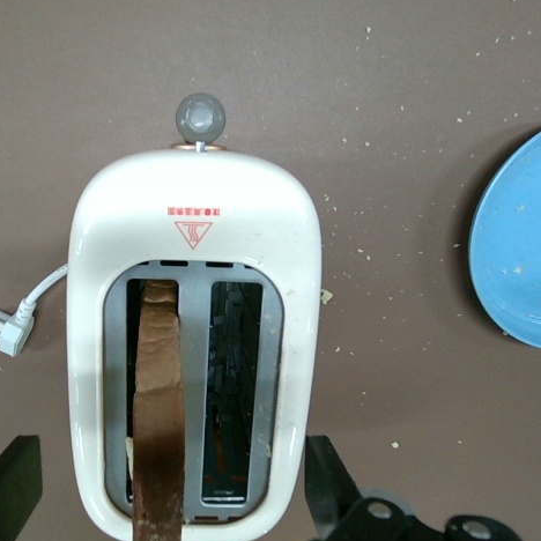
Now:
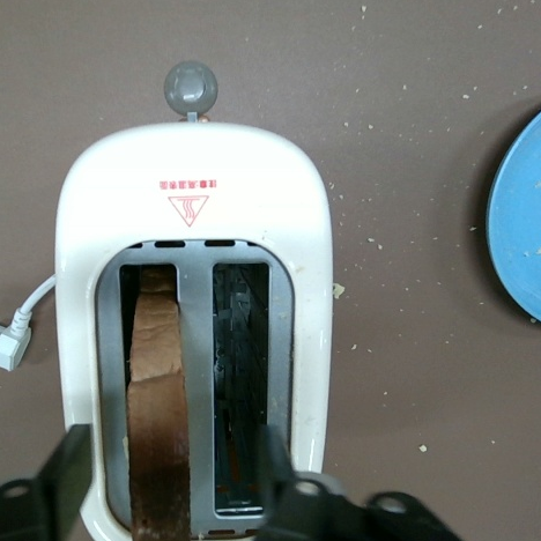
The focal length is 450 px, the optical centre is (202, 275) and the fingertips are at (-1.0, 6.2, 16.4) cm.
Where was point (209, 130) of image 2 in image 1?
[216, 160]
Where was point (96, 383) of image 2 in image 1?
[101, 382]
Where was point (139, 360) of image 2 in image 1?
[143, 372]
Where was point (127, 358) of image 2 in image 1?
[131, 363]
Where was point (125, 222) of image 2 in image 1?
[135, 242]
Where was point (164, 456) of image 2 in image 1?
[163, 461]
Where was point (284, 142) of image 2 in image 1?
[285, 175]
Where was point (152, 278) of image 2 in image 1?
[154, 287]
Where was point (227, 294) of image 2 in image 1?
[222, 301]
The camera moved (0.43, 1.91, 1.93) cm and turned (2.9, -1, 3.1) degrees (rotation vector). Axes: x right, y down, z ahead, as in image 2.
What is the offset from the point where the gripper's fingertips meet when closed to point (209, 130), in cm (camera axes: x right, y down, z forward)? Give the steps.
Same point in image 1: (216, 160)
Lens distortion: small
Corrected for the turn = (216, 160) rotated by (-2.9, 1, -3.1) degrees = (218, 183)
Parallax in y = 183 - 130 = 53 px
Pixels from centre = 183 - 275 = -92 px
Depth = (focal length · move down - pixels from centre · move ahead) / parallax = (450 · 1.91 - (-92) · 1.93) / 53 = (859.5 - (-177.56)) / 53 = 1037.06 / 53 = 19.6 cm
Right of the camera = (x - centre x) · depth / focal length = (209 - 202) · 19.6 / 450 = 0.3 cm
Down from the camera = (y - centre y) · depth / focal length = (130 - 275) · 19.6 / 450 = -6.3 cm
Offset = (right, down, depth) - fingertips = (0.3, -6.3, 19.6) - (-1.0, 6.2, 16.4) = (1.3, -12.5, 3.2) cm
Between the fingers? no
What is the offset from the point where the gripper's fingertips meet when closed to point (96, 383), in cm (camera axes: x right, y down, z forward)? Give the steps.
Same point in image 1: (101, 382)
Lens distortion: small
Corrected for the turn = (101, 382) rotated by (-2.9, 1, -3.1) degrees = (114, 411)
Parallax in y = 411 - 383 = 28 px
Pixels from centre = 411 - 275 = 136 px
Depth = (focal length · move down - pixels from centre · move ahead) / parallax = (450 · 1.91 - 136 · 1.93) / 28 = (859.5 - 262.48) / 28 = 597.02 / 28 = 21.3 cm
Right of the camera = (x - centre x) · depth / focal length = (96 - 202) · 21.3 / 450 = -5.0 cm
Down from the camera = (y - centre y) · depth / focal length = (383 - 275) · 21.3 / 450 = 5.1 cm
Offset = (right, down, depth) - fingertips = (-5.0, 5.1, 21.3) - (-1.0, 6.2, 16.4) = (-4.0, -1.1, 4.9) cm
Between the fingers? no
